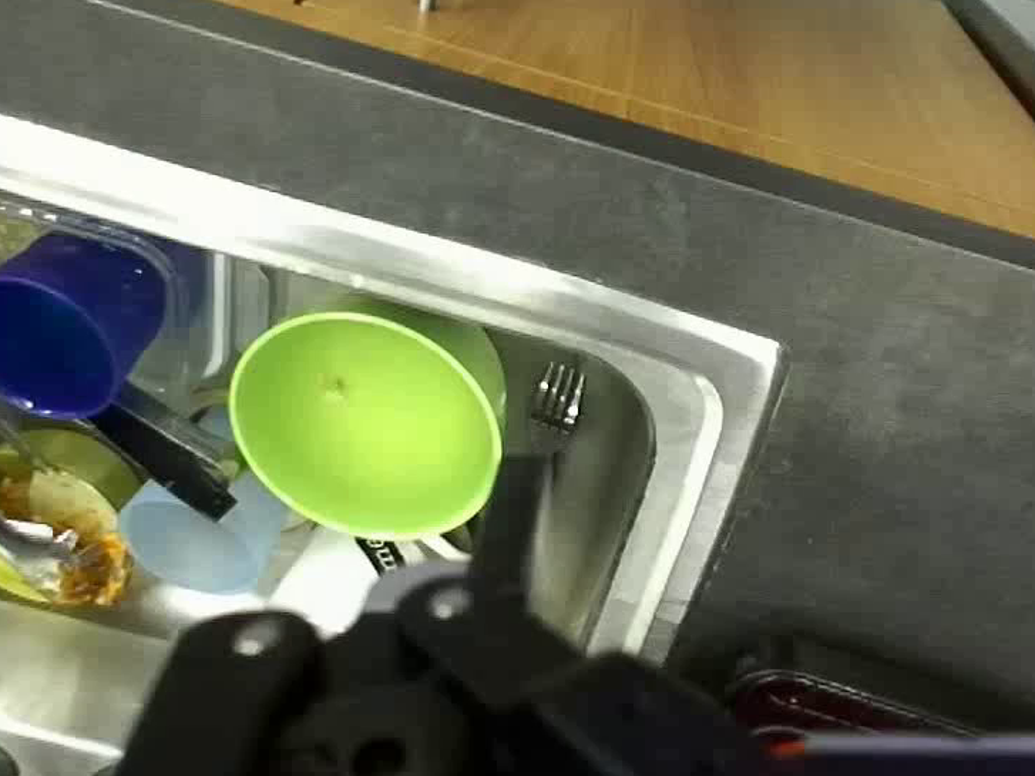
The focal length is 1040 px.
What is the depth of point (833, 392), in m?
0.45
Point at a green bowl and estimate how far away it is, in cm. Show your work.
Pixel: (369, 382)
Opposite edges: (231, 384), (501, 451)
Span in the image = √((501 − 231)² + (451 − 384)²) = 278 px
Physical span ≈ 14.7 cm
Distance = focal length × physical span ÷ span in the image = 1040 × 14.7 ÷ 278 = 55.0 cm
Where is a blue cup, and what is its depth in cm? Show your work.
Pixel: (59, 318)
Opposite edges: (3, 396), (106, 243)
Span in the image = √((106 − 3)² + (396 − 243)²) = 184 px
Physical span ≈ 9.4 cm
Distance = focal length × physical span ÷ span in the image = 1040 × 9.4 ÷ 184 = 53.1 cm
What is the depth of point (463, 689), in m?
0.10
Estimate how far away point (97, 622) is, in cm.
71.6
